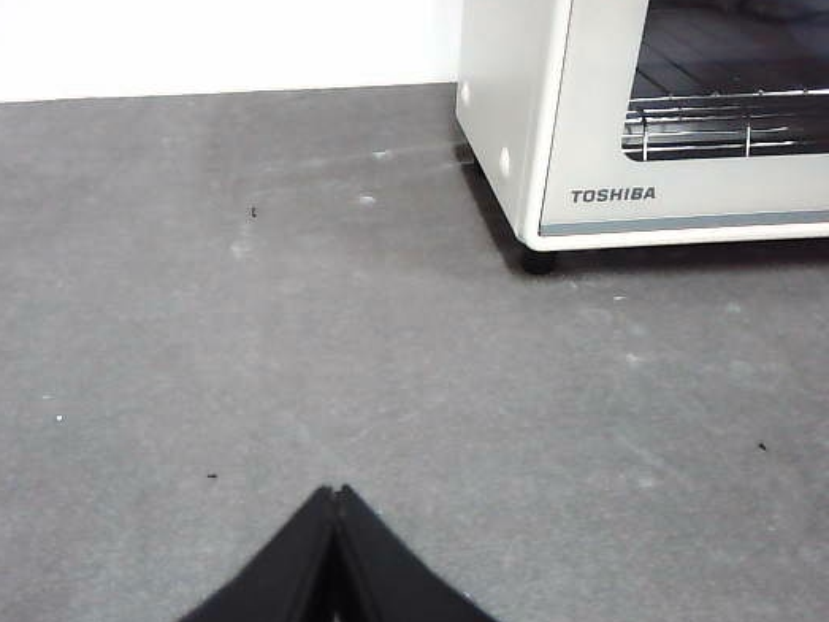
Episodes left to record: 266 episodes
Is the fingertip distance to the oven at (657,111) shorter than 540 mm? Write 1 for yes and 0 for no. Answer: 1
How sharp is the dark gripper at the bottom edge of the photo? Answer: Blurry and out of focus
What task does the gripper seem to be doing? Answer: No clear task is under way, as the gripper is not visibly holding anything.
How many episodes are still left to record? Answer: There are 266 episodes left to record.
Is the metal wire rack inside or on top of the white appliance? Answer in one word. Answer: Inside
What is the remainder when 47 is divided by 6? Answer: The remainder is 5
